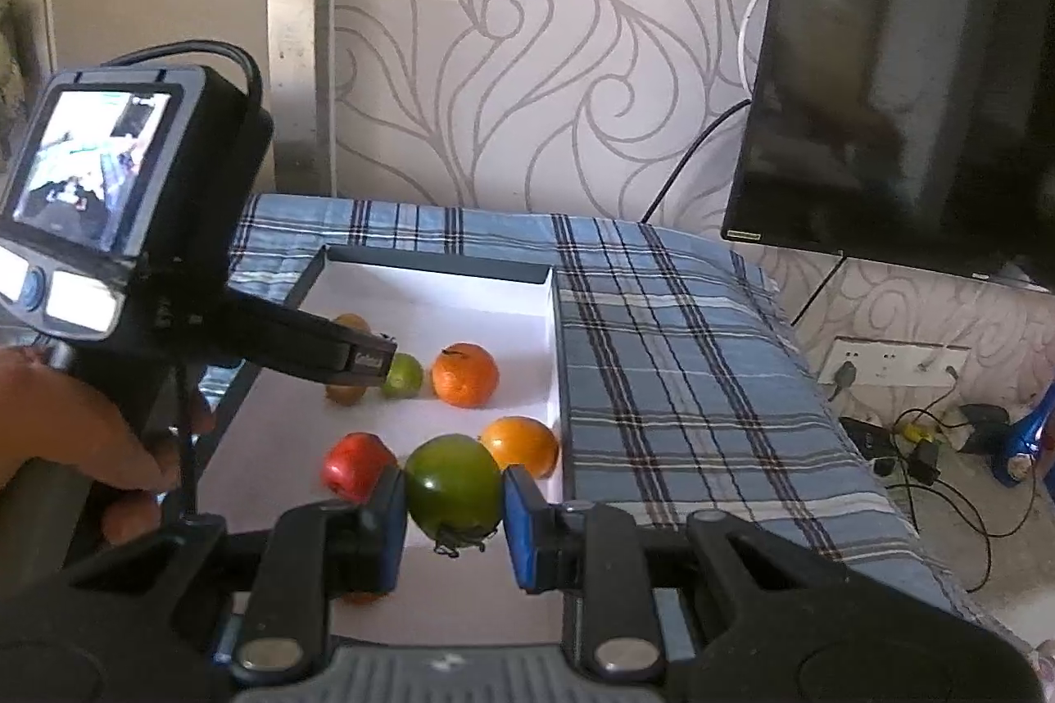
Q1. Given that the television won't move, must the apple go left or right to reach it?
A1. right

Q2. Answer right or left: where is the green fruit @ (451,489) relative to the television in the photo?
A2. left

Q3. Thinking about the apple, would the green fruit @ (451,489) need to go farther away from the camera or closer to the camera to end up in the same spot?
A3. farther

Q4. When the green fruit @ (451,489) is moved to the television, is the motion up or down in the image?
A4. up

